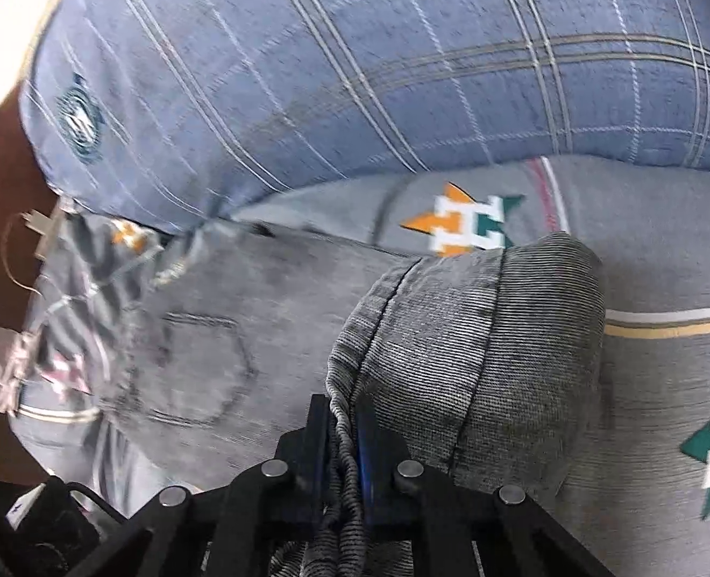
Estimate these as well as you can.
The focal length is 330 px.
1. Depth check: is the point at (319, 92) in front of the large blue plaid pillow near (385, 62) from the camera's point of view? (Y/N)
N.
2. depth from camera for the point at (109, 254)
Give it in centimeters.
It's 47.4 centimeters away.
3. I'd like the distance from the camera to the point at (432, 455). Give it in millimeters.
The camera is 120 millimeters from the point at (432, 455).
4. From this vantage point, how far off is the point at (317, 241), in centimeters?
About 26.5 centimeters from the camera.
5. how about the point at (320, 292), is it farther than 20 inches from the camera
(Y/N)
N.
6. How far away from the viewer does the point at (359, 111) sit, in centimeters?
Looks like 27.2 centimeters.
